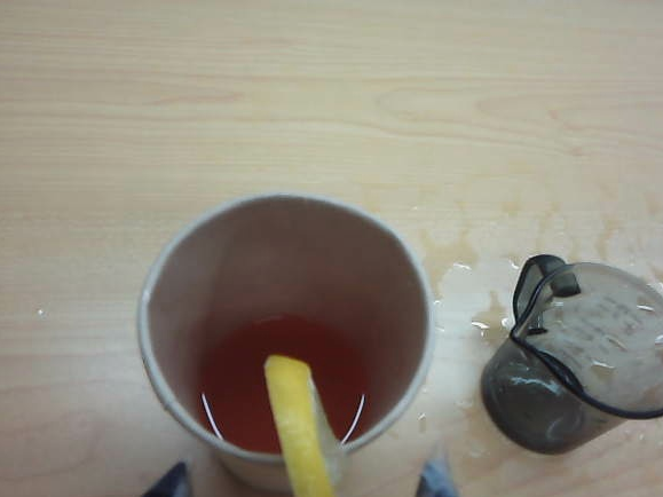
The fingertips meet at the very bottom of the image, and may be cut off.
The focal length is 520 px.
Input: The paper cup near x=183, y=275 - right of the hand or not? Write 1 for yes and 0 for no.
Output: 0
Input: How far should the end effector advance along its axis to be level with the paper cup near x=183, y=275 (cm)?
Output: Still 5.8 centimeters.
